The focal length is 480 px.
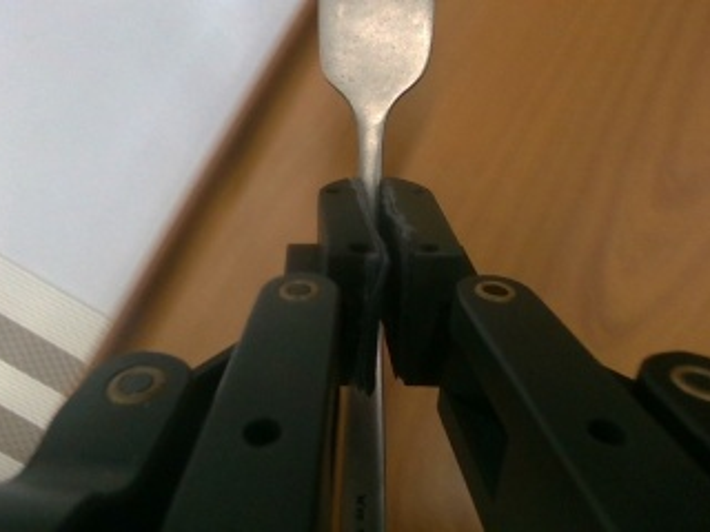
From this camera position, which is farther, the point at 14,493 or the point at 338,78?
the point at 338,78

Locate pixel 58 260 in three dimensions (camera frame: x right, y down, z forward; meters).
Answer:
(-0.087, -0.002, 0.137)

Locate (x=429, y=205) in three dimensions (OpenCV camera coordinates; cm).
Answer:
(1.6, -1.3, 10.5)

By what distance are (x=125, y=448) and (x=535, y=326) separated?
5.7 cm

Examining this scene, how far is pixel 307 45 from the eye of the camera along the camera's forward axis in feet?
0.461

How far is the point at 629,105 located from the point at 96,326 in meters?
0.173

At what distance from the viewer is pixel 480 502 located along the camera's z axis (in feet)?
0.246

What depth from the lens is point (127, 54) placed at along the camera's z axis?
0.140 metres

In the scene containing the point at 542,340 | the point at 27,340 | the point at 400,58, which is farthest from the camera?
the point at 27,340

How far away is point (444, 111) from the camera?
0.145m

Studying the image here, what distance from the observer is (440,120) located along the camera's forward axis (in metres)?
0.145

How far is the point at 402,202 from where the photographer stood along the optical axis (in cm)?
10.5

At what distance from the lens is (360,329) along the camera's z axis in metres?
0.091

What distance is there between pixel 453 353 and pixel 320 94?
0.297ft

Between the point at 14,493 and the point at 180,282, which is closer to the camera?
the point at 14,493

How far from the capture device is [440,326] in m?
0.088

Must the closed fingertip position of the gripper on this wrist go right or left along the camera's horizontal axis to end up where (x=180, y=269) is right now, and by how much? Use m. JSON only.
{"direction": "left", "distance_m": 0.051}

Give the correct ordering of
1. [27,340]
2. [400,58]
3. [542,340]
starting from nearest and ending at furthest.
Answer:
[542,340] < [400,58] < [27,340]

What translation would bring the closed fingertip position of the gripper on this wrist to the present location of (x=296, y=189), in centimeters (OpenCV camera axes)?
(-1.8, -1.8, 3.3)

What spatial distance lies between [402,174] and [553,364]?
90 millimetres

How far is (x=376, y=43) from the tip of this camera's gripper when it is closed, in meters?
0.046

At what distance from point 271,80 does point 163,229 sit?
5.4cm

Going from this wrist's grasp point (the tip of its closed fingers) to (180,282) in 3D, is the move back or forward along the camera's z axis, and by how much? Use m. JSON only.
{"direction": "forward", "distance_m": 0.030}

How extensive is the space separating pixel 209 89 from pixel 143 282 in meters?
0.060

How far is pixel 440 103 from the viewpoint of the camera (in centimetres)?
14.5

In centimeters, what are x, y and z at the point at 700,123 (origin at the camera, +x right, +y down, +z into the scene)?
(10.6, -4.4, 15.2)

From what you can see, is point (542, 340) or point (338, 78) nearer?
point (542, 340)
